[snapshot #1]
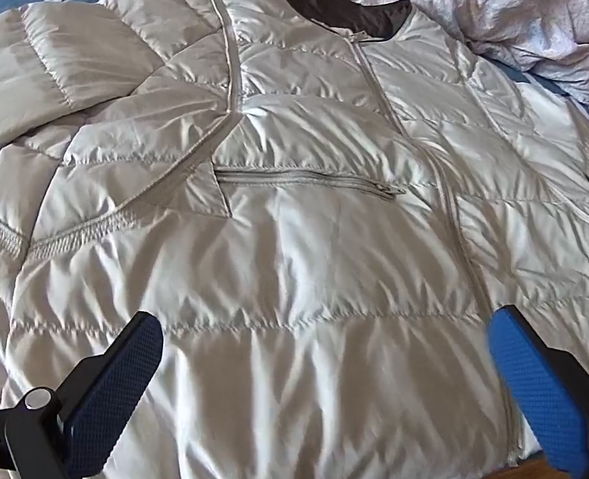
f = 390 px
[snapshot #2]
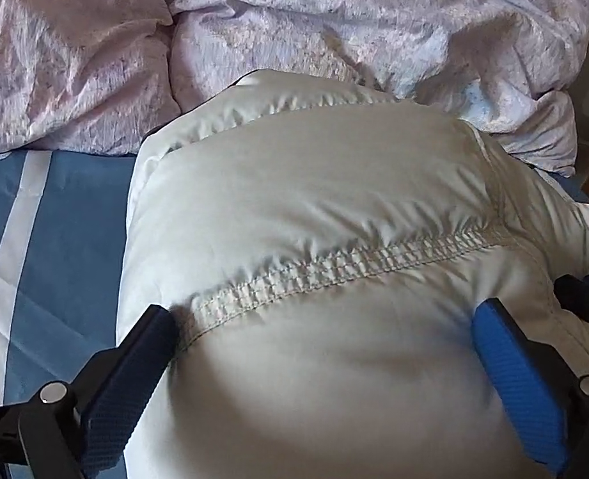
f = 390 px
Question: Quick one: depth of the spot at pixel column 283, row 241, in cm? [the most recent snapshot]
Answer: Approximately 12.2 centimeters

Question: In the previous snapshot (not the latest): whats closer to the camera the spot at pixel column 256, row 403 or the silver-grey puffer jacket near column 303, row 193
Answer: The spot at pixel column 256, row 403

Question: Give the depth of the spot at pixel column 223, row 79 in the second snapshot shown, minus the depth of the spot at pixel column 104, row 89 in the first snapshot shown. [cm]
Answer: 9.6 centimeters

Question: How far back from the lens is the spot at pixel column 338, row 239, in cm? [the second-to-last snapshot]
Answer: Approximately 21.2 centimeters

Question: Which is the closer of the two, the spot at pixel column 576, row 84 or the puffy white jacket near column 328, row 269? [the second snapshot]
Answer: The puffy white jacket near column 328, row 269

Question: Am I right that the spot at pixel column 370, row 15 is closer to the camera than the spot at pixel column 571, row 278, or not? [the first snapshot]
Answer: No

